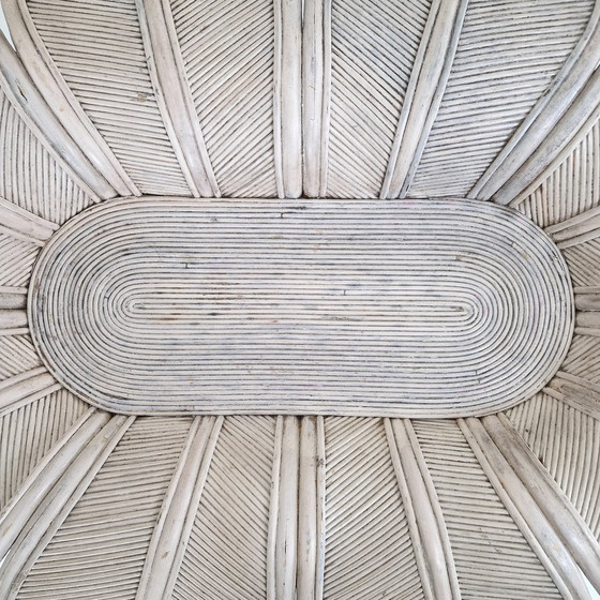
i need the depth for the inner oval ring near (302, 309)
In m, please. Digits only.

0.735

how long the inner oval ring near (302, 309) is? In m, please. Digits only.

0.450

